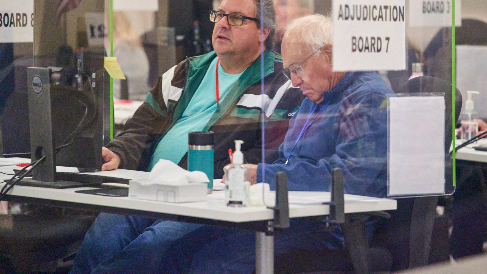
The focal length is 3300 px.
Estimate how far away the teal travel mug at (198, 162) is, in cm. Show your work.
Edge pixels: (208, 131), (208, 192)
True span: about 16.9 cm
Apparent span = 192 - 131 = 61 px
Depth = focal length * true span / apparent span = 3300 * 16.9 / 61 = 914.3 cm
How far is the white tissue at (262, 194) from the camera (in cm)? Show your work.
Edge pixels: (249, 194), (275, 194)
True span: about 6.9 cm
Apparent span = 275 - 249 = 26 px
Depth = focal length * true span / apparent span = 3300 * 6.9 / 26 = 875.8 cm
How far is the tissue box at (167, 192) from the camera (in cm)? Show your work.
Edge pixels: (128, 188), (206, 194)
True span: about 21.1 cm
Apparent span = sqrt((206 - 128)^2 + (194 - 188)^2) = 78 px
Depth = focal length * true span / apparent span = 3300 * 21.1 / 78 = 892.7 cm
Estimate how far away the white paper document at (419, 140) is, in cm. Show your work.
Edge pixels: (416, 95), (416, 195)
True span: about 27.3 cm
Apparent span = 195 - 95 = 100 px
Depth = focal length * true span / apparent span = 3300 * 27.3 / 100 = 900.9 cm
